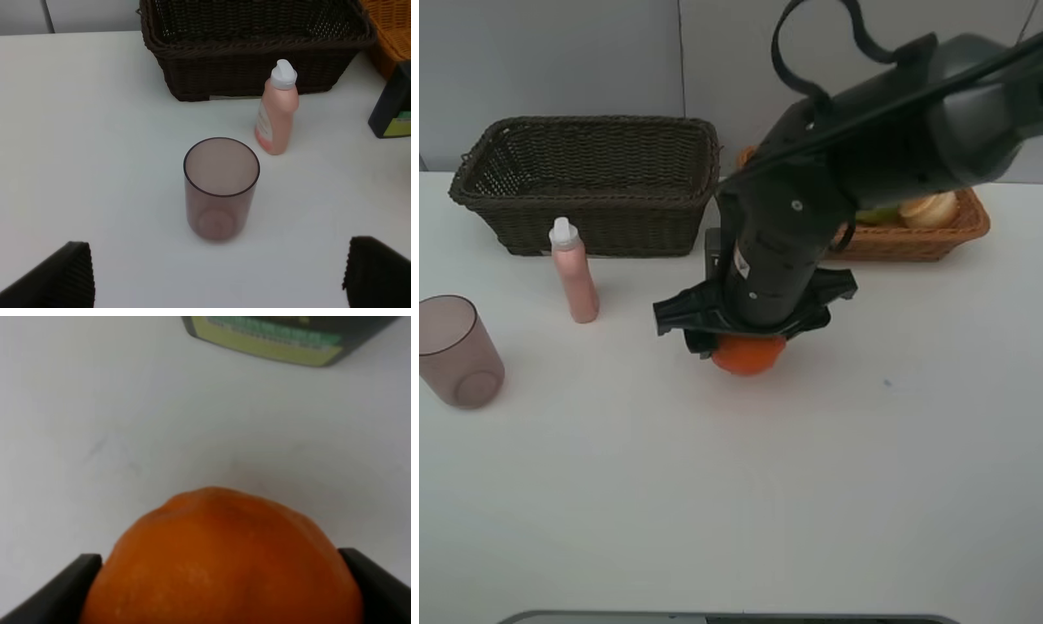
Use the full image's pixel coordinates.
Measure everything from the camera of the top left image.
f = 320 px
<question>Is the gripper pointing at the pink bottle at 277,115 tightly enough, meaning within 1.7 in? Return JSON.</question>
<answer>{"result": false}</answer>
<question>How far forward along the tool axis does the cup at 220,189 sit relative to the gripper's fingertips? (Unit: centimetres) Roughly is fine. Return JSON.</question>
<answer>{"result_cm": 22}</answer>
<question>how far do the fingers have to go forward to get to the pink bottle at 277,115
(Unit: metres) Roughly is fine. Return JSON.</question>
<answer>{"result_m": 0.29}</answer>
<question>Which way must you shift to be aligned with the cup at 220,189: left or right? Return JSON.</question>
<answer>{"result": "right"}</answer>
